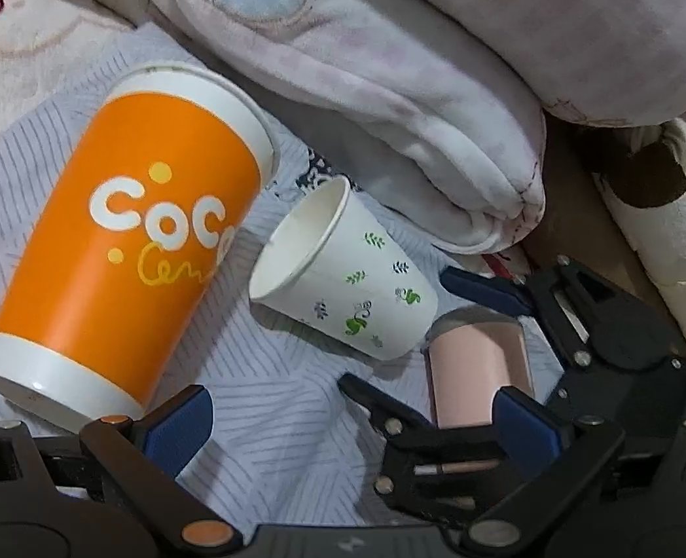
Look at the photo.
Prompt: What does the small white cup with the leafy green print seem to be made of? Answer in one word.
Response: Paper

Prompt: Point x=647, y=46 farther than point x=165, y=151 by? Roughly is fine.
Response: The depth offset of point x=647, y=46 relative to point x=165, y=151 is 0.08 metres.

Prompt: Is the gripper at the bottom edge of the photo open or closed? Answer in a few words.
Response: It is open.

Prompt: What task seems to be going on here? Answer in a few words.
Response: Picking up or sorting cups

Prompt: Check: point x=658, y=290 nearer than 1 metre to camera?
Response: Yes.

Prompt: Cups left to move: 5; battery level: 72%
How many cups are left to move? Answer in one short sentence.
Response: There are 5 cups left to move.

